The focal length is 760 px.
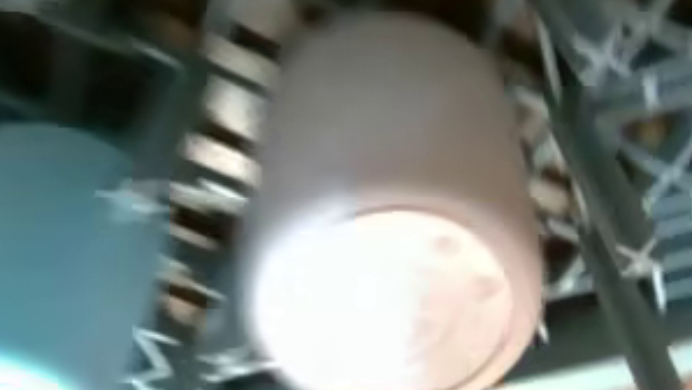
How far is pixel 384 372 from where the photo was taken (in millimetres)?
147

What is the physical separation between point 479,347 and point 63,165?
12.5cm

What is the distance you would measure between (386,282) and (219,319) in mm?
153

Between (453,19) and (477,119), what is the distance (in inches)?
3.45

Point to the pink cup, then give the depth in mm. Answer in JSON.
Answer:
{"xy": [379, 230], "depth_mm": 134}

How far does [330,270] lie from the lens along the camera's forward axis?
0.455ft

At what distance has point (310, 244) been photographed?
0.136 meters

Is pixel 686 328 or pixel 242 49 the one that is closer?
pixel 242 49

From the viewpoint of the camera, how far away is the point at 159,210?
0.176 meters

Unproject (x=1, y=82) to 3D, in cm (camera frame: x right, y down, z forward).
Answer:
(-11.2, -3.7, 24.6)

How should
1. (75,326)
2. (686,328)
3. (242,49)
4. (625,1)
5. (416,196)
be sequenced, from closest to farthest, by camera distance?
(416,196) < (75,326) < (625,1) < (242,49) < (686,328)

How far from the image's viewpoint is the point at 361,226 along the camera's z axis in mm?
134

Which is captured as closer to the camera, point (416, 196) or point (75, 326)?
point (416, 196)

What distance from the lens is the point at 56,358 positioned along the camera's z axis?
164 mm

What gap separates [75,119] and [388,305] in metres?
0.156

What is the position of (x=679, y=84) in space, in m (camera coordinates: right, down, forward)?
(0.104, -0.034, 0.234)

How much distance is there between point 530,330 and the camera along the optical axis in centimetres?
14.6

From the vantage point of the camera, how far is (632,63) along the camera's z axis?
0.762 feet
